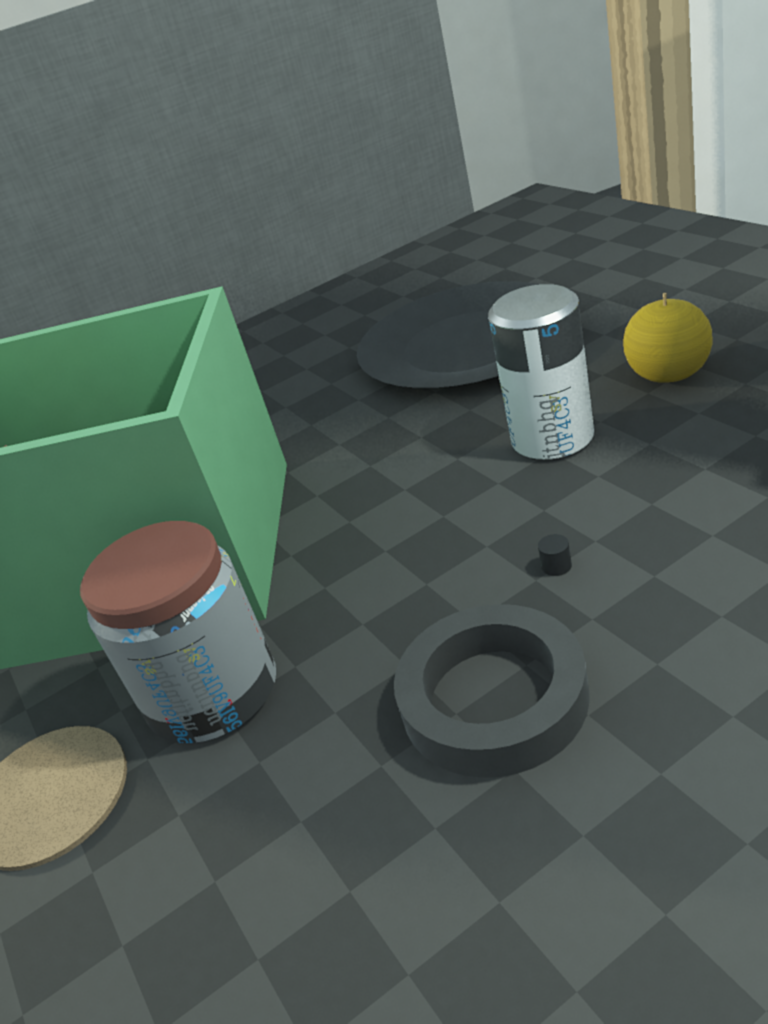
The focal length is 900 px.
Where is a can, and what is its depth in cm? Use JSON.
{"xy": [543, 371], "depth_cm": 65.8}
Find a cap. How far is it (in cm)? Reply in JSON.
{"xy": [555, 555], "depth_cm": 59.2}
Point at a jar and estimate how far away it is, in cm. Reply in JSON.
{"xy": [179, 631], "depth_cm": 50.3}
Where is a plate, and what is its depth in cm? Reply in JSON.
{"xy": [436, 338], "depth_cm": 92.1}
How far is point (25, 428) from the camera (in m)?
0.764
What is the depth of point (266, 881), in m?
0.470
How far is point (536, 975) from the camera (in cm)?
40.0
